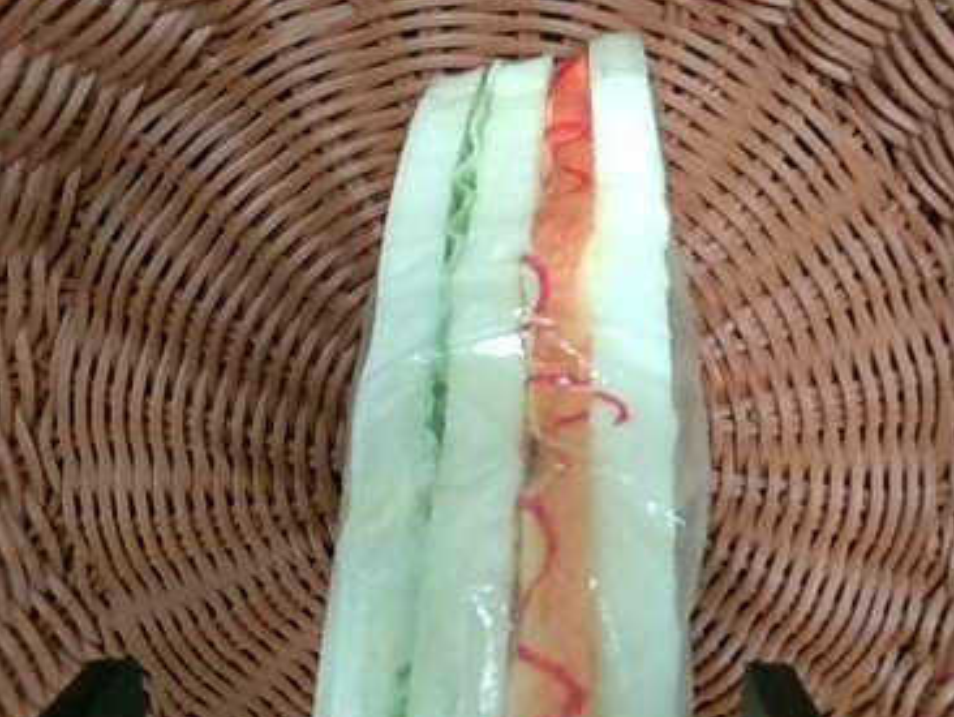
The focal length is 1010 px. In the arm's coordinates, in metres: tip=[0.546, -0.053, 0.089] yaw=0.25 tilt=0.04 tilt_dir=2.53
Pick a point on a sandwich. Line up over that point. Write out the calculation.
Sandwich: at (512, 496)
Spot straight below the gripper: (450, 676)
Offset right in the image: about 0.011 m
Offset up in the image: about 0.035 m
Image right, in the arm's axes = (cos(yaw), sin(yaw)) = (cos(0.25), sin(0.25)) = (0.969, 0.247)
Image up, in the arm's axes = (-sin(yaw), cos(yaw)) = (-0.247, 0.969)
Move = offset right * image right + offset up * image up = 0.011 * (0.969, 0.247) + 0.035 * (-0.247, 0.969) = (0.002, 0.037) m
Goal = tip + move = (0.546, -0.053) + (0.002, 0.037) = (0.548, -0.016) m
Length of the move = sqrt(0.002^2 + 0.037^2) = 0.037 m
Lined up before the move (within 0.02 m)? 0.037 >= 0.02, so no
